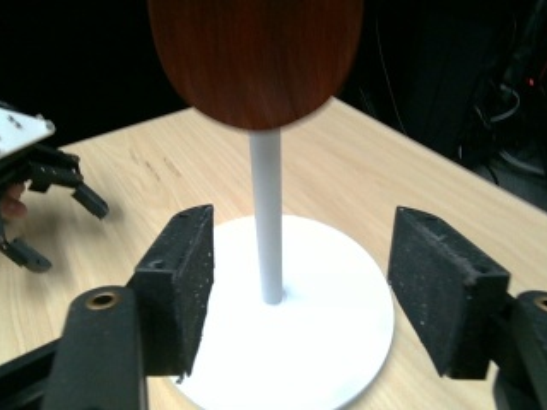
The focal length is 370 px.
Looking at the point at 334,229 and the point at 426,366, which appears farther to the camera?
the point at 334,229

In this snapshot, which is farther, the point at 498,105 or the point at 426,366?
the point at 498,105

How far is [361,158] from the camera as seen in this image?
50.0cm

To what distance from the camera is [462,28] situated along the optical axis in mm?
1161

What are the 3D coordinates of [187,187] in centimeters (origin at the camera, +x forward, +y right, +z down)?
(45.7, -10.7, -2.2)

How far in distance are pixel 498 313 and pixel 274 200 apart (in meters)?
0.177

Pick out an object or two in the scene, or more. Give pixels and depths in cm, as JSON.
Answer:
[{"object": "pole", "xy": [267, 222], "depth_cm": 25.3}]

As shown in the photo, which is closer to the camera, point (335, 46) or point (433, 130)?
point (335, 46)

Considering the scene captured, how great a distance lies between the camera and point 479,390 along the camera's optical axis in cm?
27.8

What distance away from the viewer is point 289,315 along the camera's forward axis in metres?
0.315

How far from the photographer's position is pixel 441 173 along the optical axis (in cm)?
47.5

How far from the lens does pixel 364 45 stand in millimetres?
1361

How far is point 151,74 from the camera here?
1099 millimetres

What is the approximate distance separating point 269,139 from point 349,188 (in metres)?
0.262

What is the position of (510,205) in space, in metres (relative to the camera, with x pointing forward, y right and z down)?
(0.429, 0.272, 0.001)

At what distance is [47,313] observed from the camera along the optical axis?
32.8cm

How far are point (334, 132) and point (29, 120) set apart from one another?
38.2 cm

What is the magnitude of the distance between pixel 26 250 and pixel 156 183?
174mm
